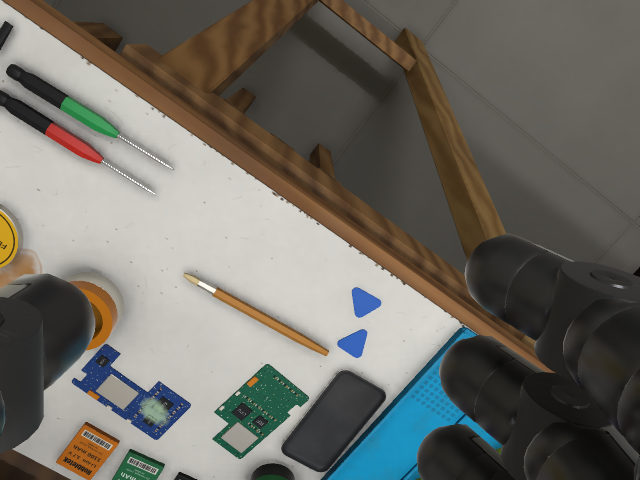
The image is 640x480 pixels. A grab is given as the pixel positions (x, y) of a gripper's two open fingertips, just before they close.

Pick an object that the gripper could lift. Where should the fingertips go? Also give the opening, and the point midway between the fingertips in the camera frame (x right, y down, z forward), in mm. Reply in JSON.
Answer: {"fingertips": [[253, 335], [280, 301]], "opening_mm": 37, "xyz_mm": [-42, 62, 447]}

